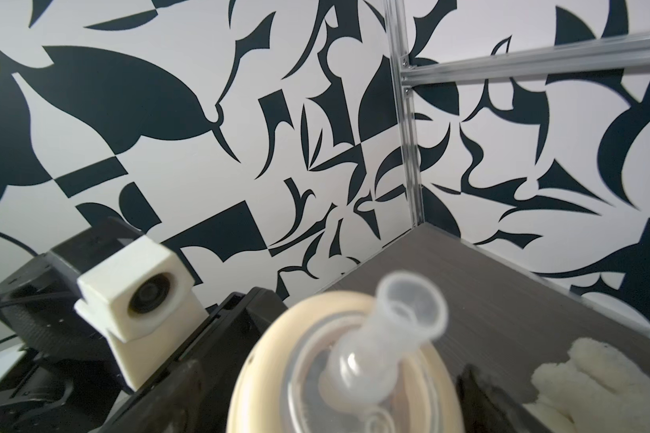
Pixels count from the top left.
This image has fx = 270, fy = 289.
Query: Say whether the cream plush dog at [596, 379] is less than 30 in from the pincer tips.
(A) Yes
(B) No
Result: A
Query: Relative to my fingertips, how far to the side is the cream nipple collar at [254, 391]? In inches, please.
Result: Left by 0.8 in.
